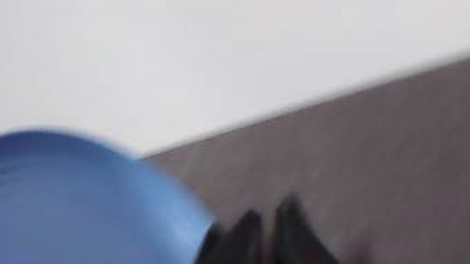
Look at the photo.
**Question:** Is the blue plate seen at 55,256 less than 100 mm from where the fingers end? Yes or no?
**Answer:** No

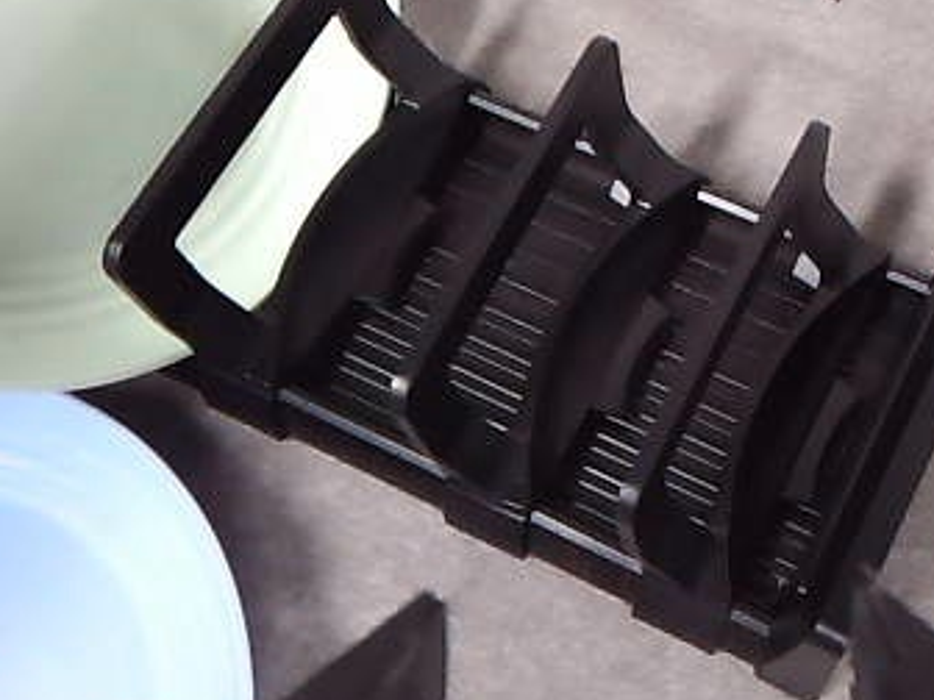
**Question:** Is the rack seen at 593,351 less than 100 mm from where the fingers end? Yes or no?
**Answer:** No

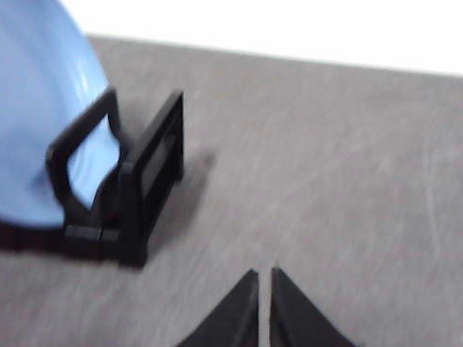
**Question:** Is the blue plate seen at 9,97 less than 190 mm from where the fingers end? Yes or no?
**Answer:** No

